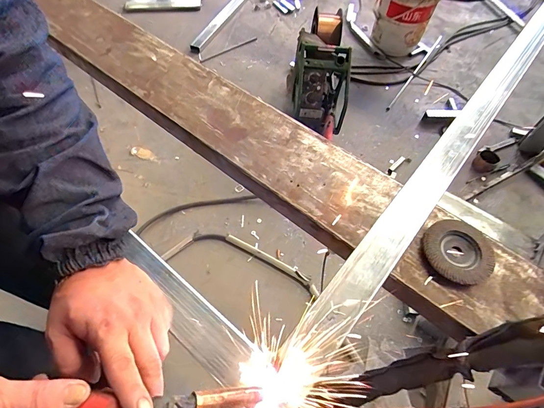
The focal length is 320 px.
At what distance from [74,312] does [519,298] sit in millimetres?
539

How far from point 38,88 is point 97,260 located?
163mm

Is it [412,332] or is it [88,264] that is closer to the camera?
[88,264]

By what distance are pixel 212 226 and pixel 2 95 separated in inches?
39.68

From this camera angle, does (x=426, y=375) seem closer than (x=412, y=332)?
Yes

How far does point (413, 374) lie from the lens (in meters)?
0.447

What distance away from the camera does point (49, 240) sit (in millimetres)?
289

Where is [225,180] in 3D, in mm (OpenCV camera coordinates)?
(-197, -98, 1356)

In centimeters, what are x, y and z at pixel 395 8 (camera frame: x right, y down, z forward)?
(64.8, -102.5, 168.6)

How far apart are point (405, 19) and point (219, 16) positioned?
3.670 feet

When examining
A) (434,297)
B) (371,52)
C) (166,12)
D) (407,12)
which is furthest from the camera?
(166,12)

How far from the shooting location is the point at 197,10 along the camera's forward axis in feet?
6.795

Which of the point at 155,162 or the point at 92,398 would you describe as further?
the point at 155,162

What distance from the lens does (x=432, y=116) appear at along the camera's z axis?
67.88 inches

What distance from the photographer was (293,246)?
123.3 centimetres

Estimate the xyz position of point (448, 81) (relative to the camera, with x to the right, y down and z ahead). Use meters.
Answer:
(1.085, -0.751, 1.979)

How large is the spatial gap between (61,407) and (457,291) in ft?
1.492

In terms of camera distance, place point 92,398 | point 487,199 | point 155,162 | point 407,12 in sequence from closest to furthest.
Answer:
point 92,398 < point 155,162 < point 487,199 < point 407,12

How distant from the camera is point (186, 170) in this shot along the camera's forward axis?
1.350m

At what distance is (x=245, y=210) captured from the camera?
51.87 inches

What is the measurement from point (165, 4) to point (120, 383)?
2649 millimetres

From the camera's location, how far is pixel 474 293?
1.436ft

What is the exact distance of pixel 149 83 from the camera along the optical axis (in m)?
1.025
